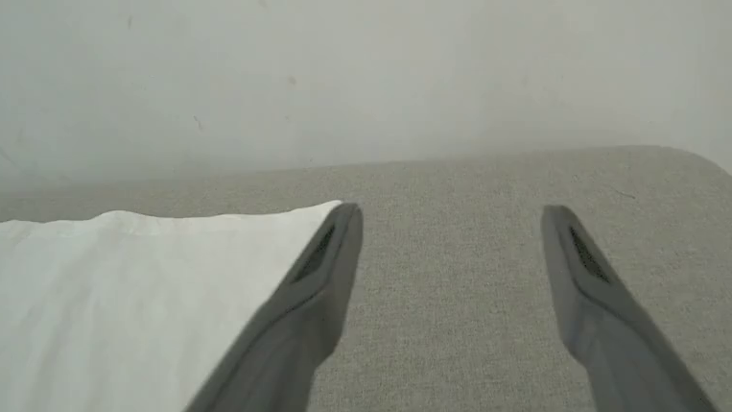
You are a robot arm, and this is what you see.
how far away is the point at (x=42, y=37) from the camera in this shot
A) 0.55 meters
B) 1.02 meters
A
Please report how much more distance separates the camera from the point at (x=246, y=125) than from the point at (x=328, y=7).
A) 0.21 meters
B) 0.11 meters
B
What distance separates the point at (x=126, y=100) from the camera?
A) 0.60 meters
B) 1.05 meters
A
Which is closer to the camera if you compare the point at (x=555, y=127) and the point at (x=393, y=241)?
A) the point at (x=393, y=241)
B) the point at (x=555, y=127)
A
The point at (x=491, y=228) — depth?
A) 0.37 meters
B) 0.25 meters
A
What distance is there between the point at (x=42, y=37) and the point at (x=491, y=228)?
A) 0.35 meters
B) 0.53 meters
B
